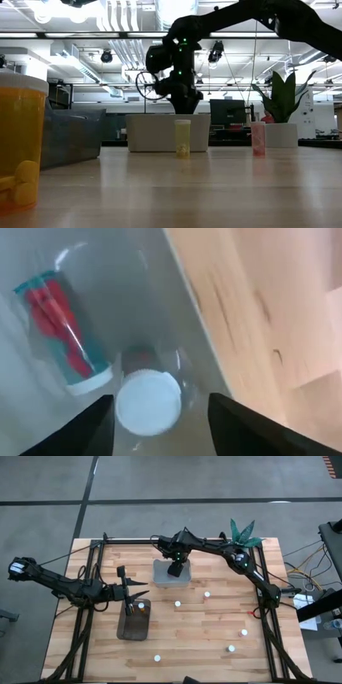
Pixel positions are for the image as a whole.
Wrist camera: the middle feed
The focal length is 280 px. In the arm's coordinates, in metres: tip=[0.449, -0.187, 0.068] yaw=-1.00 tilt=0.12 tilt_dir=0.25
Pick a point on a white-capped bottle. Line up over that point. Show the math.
White-capped bottle: pixel (149, 401)
Spot straight below the gripper: (168, 408)
Offset right in the picture ≈ -0.008 m
Offset up in the picture ≈ 0.004 m
Picture right, in the arm's axes = (cos(yaw), sin(yaw)) = (cos(-1.00), sin(-1.00)) = (0.540, -0.841)
Picture up, in the arm's axes = (-sin(yaw), cos(yaw)) = (0.841, 0.540)
Move = offset right · picture right + offset up · picture up = -0.008 · (0.540, -0.841) + 0.004 · (0.841, 0.540) = (-0.001, 0.009) m
Goal = tip + move = (0.449, -0.187) + (-0.001, 0.009) = (0.448, -0.178) m
Length of the move = √((-0.001)² + 0.009²) = 0.009 m
Lined up to begin with (within 0.02 m)? 0.009 < 0.02, so yes
